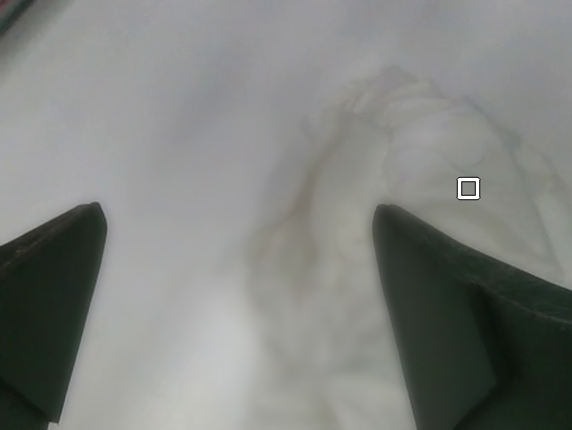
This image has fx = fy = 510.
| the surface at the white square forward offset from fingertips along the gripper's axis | 152 mm. |
